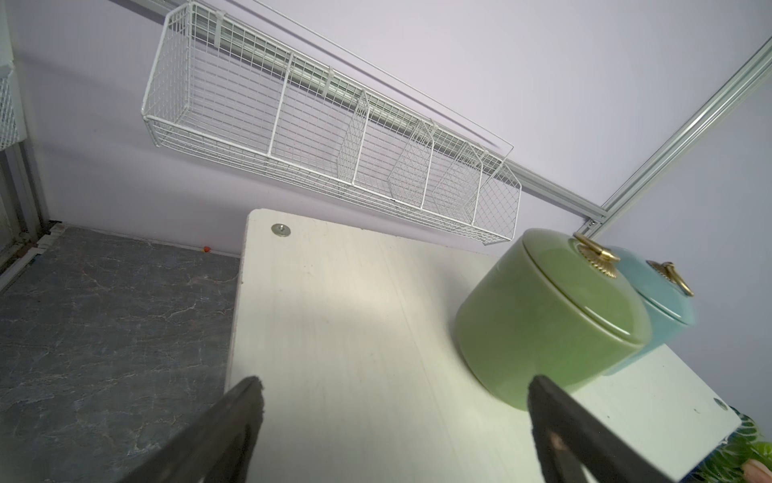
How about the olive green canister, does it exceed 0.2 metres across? No.
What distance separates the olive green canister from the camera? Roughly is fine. It's about 0.13 metres away.
